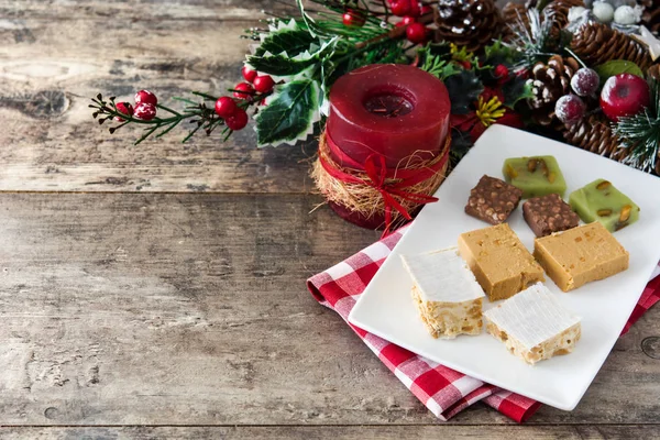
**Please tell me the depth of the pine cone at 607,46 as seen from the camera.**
Roughly 768 mm

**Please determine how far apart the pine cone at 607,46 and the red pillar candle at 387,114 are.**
Roughly 161 mm

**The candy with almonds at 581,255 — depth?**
Roughly 680 mm

